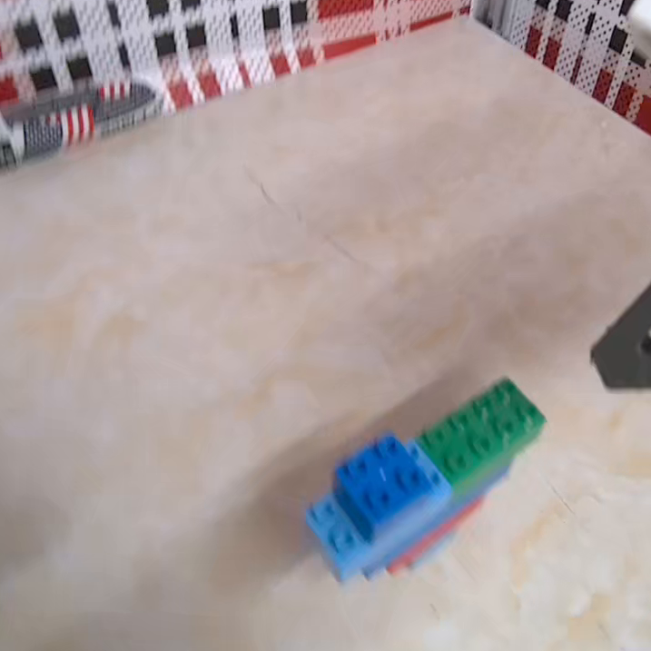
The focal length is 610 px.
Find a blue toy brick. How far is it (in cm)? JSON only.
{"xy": [389, 481], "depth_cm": 26.4}
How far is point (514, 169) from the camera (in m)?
0.560
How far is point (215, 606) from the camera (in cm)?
32.1
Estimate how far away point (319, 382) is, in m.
0.407
